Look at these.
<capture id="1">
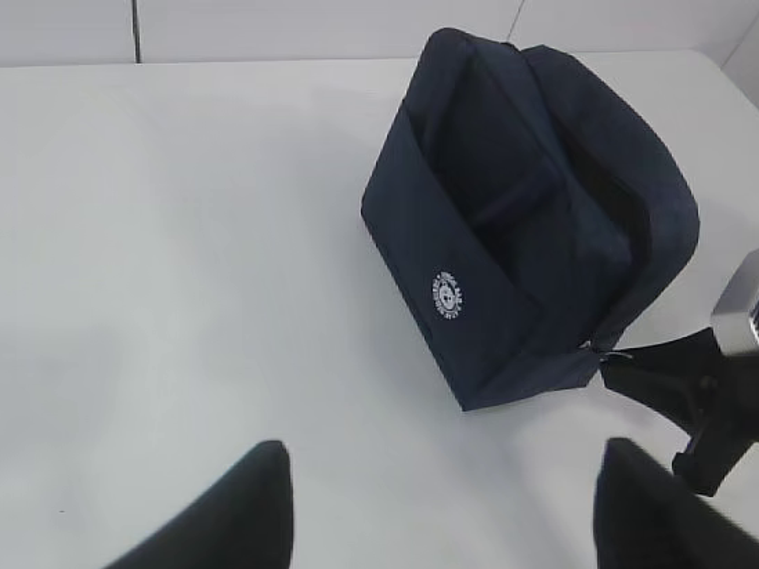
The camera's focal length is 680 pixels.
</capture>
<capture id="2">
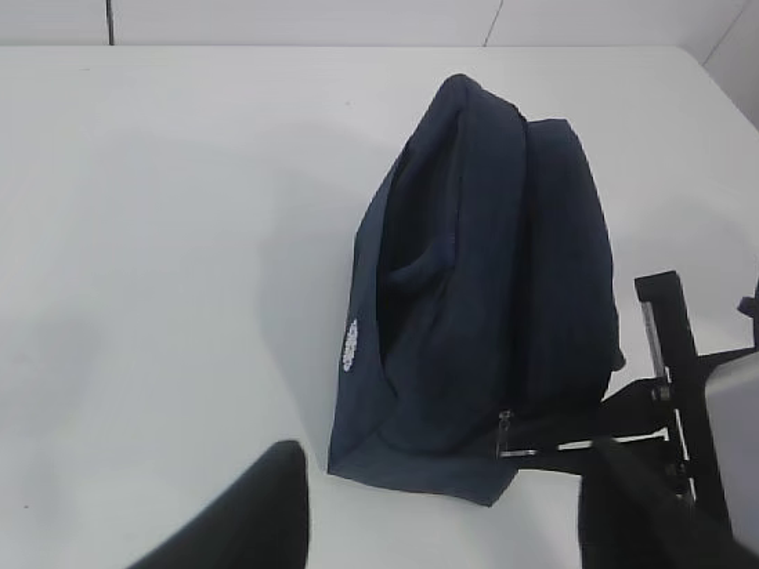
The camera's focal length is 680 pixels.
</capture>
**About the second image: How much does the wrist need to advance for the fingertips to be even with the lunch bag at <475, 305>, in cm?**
17.7 cm more.

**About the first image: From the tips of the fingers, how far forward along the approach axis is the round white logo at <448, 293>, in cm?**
That'd be 35.6 cm.

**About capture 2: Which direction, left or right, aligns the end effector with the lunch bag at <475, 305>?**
Right.

